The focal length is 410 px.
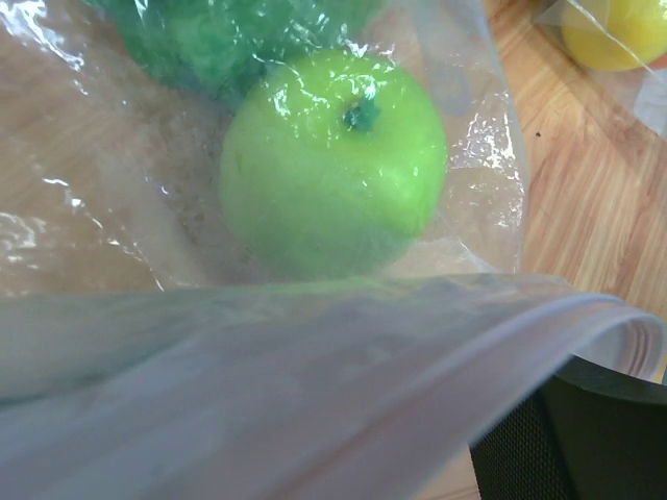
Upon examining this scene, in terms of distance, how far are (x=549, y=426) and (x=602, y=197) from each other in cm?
26.9

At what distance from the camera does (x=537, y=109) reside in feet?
0.900

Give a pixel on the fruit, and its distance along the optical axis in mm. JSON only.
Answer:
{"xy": [334, 156], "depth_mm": 117}

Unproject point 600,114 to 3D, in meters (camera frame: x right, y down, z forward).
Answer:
(0.200, -0.107, 0.309)

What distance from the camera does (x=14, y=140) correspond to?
0.459 feet

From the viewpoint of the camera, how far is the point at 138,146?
0.158m

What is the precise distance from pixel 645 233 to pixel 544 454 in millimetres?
301

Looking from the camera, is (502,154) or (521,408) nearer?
(521,408)

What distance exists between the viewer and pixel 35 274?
13.5 cm

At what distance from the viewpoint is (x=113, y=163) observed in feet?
0.500

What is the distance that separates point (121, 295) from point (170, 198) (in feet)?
0.135

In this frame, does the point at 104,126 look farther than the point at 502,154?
No

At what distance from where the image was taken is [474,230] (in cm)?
22.6

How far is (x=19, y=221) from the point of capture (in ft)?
0.446

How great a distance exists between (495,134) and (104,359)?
0.235 m

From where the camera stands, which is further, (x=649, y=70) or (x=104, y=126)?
(x=649, y=70)

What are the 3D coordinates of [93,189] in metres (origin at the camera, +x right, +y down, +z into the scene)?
(-0.091, -0.024, 0.148)

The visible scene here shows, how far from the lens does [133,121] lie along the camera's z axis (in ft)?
0.520
